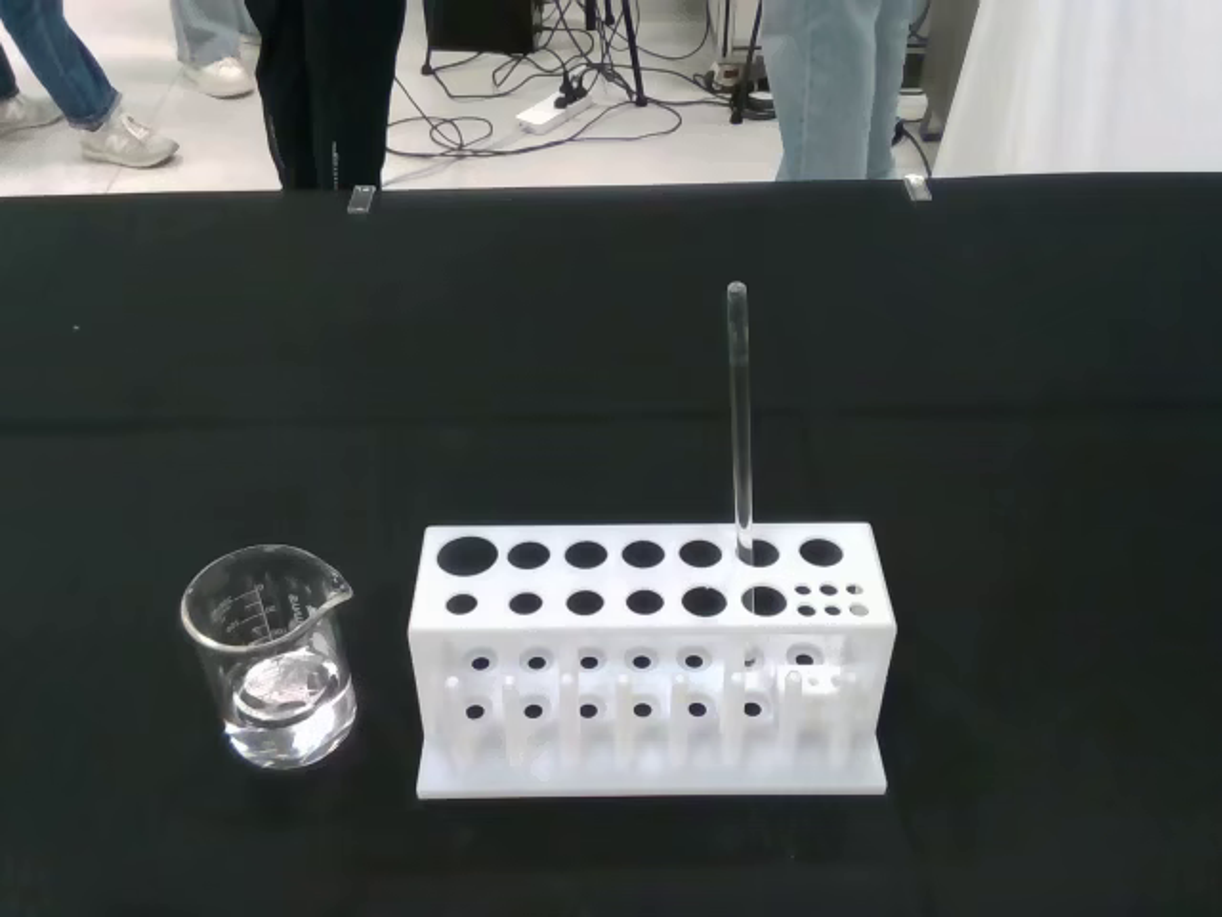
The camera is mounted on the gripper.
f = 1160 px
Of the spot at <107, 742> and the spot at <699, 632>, the spot at <107, 742> is lower.
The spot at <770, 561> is nine centimetres above the table.
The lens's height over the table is fifty centimetres.
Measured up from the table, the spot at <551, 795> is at zero centimetres.
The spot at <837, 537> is nine centimetres above the table.
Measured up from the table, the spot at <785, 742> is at two centimetres.
